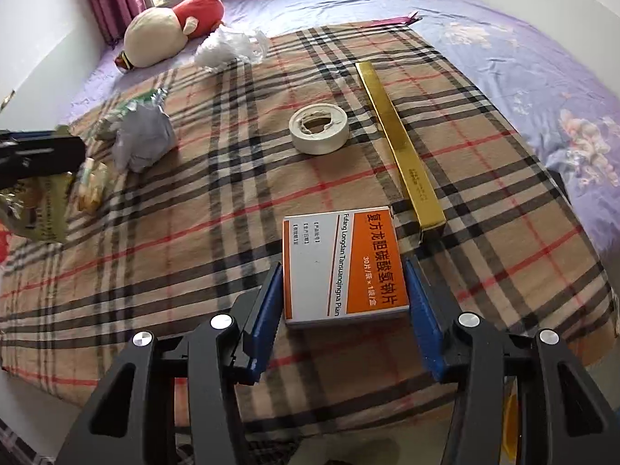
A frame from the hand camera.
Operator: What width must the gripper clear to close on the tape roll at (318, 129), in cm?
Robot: approx. 4 cm
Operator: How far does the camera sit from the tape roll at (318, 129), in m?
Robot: approx. 0.19 m
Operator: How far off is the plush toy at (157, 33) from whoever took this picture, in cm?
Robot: approx. 81 cm
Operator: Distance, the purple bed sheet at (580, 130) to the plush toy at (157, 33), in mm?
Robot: approx. 1489 mm
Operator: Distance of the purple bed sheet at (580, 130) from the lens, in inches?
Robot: approx. 21 in
